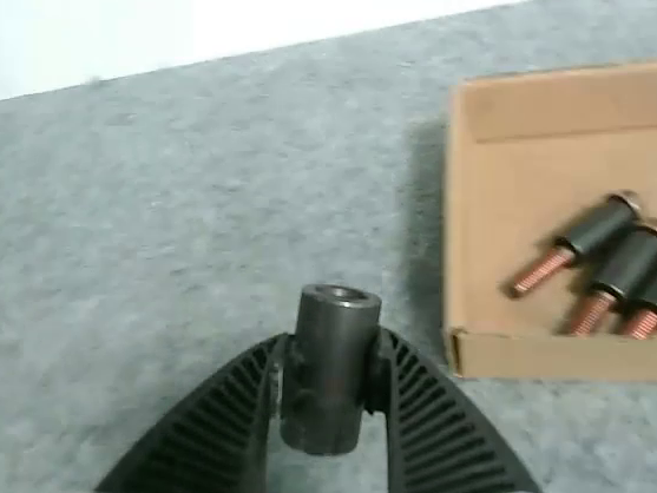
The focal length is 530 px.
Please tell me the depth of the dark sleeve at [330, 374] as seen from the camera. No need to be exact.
Maybe 12 cm.
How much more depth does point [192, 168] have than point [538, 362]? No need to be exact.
It's 16 cm deeper.
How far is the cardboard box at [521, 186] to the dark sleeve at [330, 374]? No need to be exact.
The distance is about 20 cm.
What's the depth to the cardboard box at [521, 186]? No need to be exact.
28 cm or so.
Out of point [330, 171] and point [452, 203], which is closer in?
That's point [452, 203].
